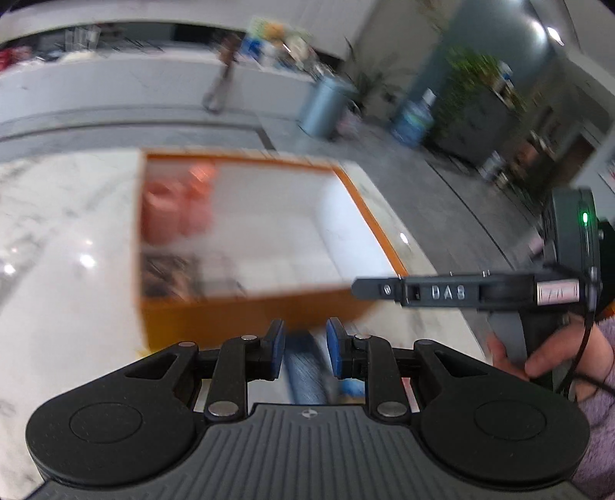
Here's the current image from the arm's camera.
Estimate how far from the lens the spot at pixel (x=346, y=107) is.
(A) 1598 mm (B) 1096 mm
(A) 1598 mm
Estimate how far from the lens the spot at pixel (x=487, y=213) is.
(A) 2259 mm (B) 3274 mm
(A) 2259 mm
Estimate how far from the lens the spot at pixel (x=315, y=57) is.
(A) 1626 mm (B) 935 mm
(A) 1626 mm
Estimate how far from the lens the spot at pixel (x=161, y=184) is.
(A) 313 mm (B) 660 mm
(A) 313 mm
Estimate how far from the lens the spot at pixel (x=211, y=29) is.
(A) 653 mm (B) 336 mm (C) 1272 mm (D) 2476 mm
(C) 1272 mm
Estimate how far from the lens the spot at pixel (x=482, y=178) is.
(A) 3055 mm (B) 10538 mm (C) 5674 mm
(A) 3055 mm
